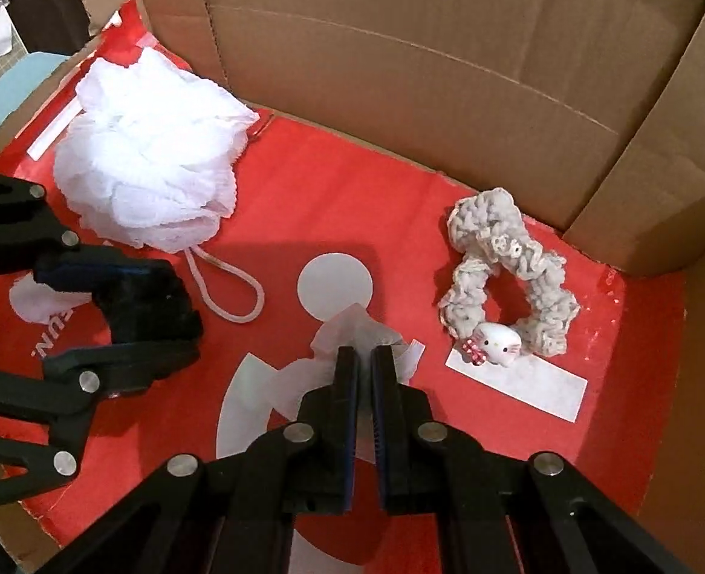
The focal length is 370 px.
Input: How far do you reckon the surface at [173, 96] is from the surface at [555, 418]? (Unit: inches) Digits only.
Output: 8.4
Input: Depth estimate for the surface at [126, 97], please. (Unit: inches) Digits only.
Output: 4.8
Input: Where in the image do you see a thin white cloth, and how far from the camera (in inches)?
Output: [345, 332], 5.6 in
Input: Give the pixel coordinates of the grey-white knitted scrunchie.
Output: [513, 264]
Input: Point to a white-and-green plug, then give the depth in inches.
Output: White-and-green plug not found
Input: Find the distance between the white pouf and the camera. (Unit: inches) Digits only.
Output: 5.2
